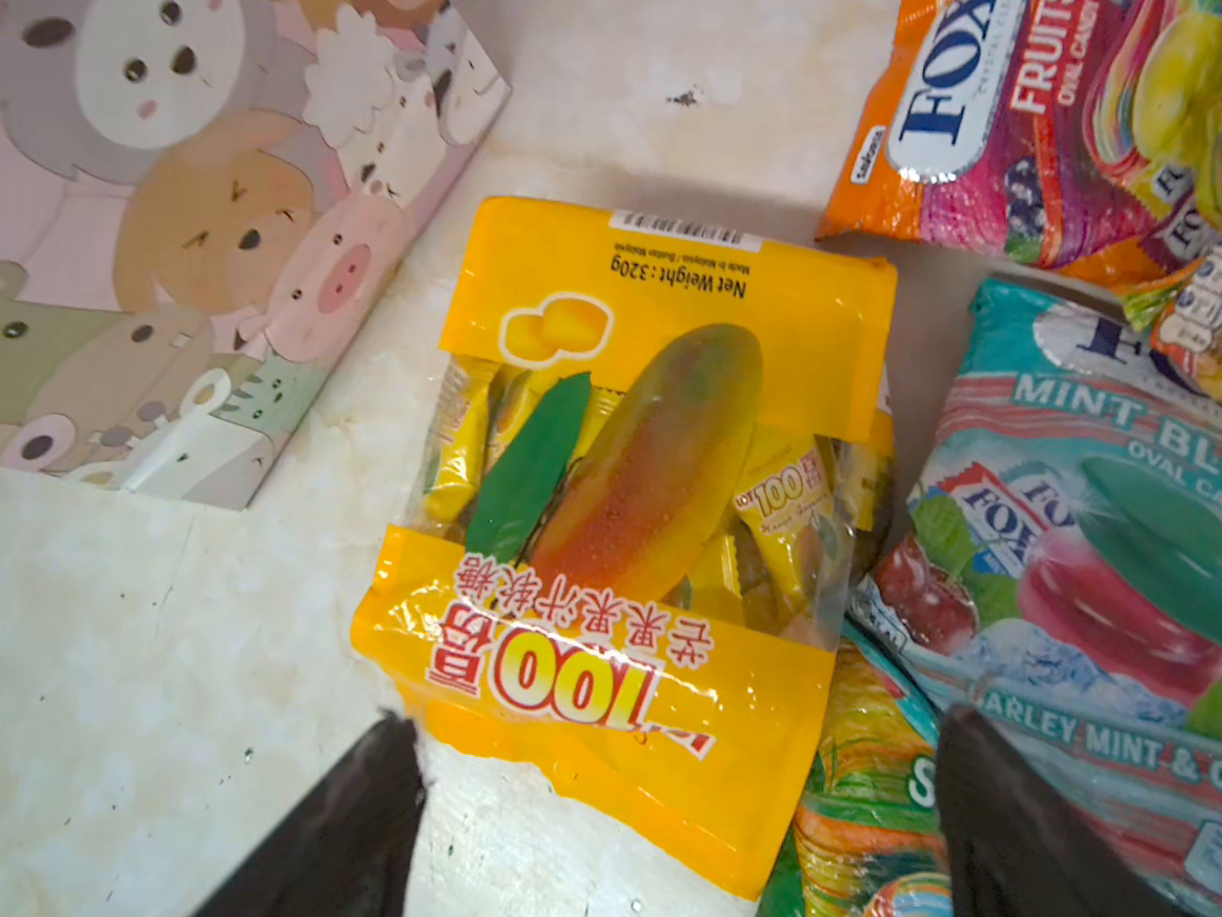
Suppose the robot spins its wrist half a turn around the camera's viewing axis. Would the yellow mango pouch @ (x=591, y=638) then appear right or left of the orange pouch @ (x=1075, y=33)?
Answer: Right.
If the image is rotated 180 degrees, which side of the yellow mango pouch @ (x=591, y=638) does the orange pouch @ (x=1075, y=33) end up on: left or right?
Answer: Left.
